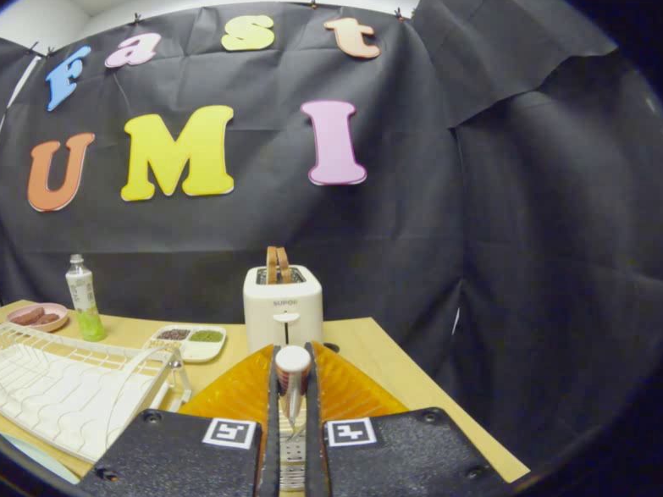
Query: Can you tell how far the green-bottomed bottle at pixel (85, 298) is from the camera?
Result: Close to 37.5 centimeters.
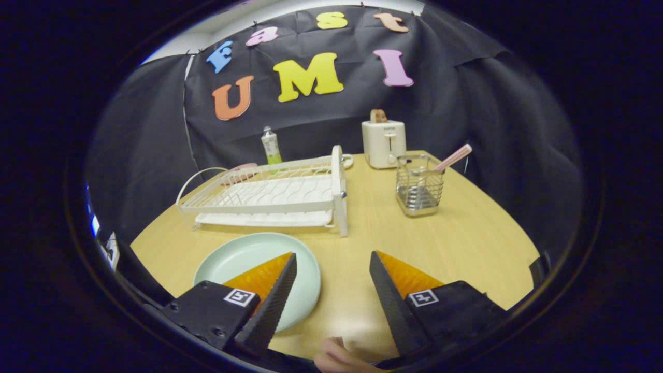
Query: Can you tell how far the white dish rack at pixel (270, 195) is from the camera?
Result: Close to 42.8 centimeters.
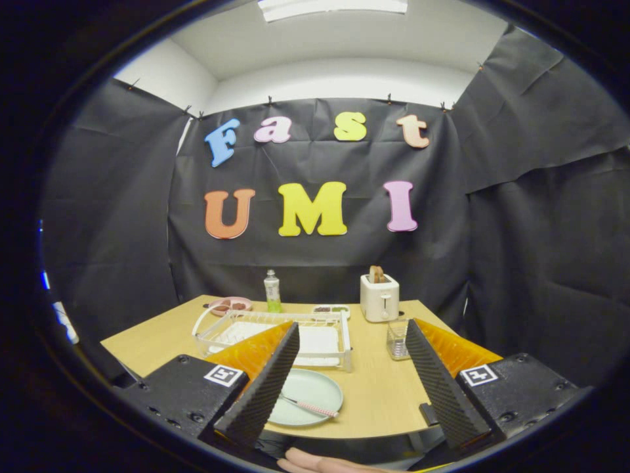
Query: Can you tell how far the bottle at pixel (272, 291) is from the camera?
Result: Close to 81.7 centimeters.
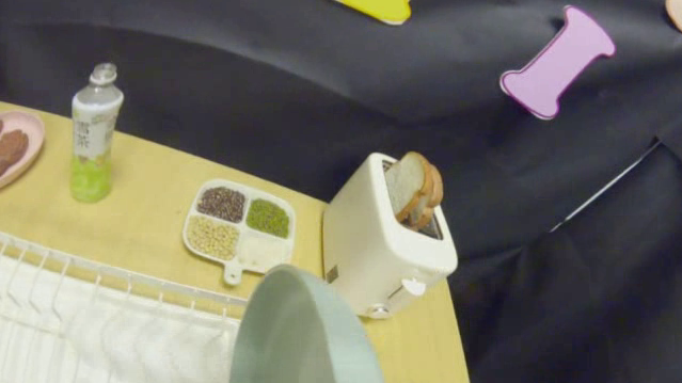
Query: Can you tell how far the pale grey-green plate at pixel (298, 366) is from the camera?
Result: Close to 19.3 centimeters.
